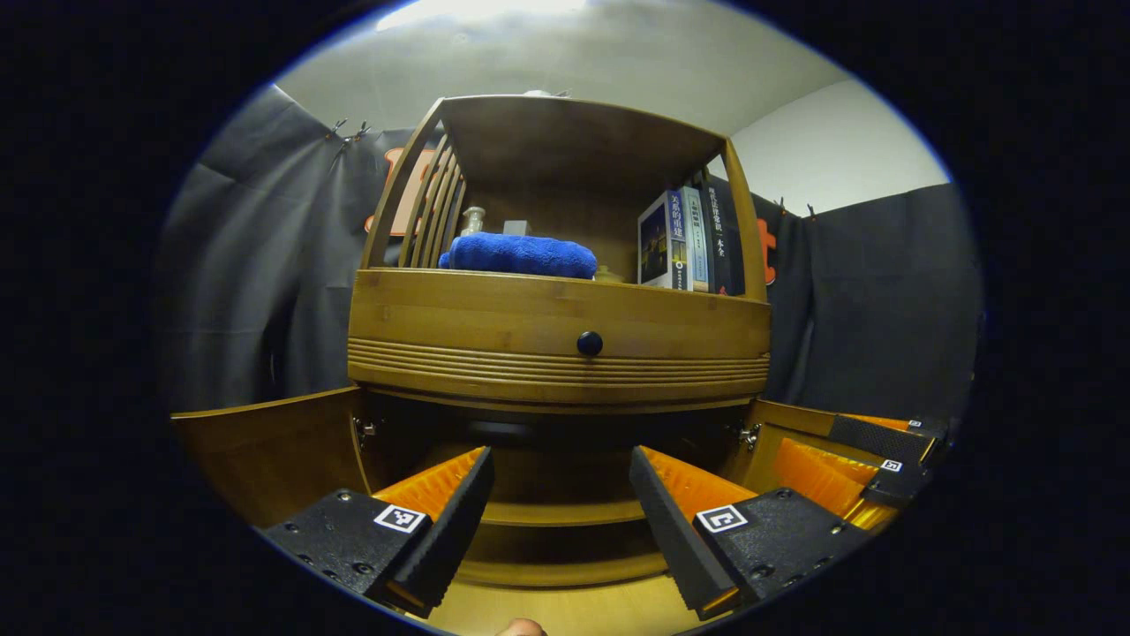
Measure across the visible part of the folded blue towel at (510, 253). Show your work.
Physical size ≈ 17.0 cm
Edge pixels: (450, 249), (596, 260)
Size in pixels = √((596 − 450)² + (260 − 249)²) = 146 px
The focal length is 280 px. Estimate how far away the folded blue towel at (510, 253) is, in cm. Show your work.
Depth = focal length × physical size ÷ size in pixels = 280 × 17.0 ÷ 146 = 32.6 cm
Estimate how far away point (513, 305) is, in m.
0.276
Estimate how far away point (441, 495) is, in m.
0.084
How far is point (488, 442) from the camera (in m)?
0.553
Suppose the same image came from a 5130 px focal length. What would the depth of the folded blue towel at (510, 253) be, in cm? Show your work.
Depth = focal length × physical size ÷ size in pixels = 5130 × 17.0 ÷ 146 = 597.3 cm
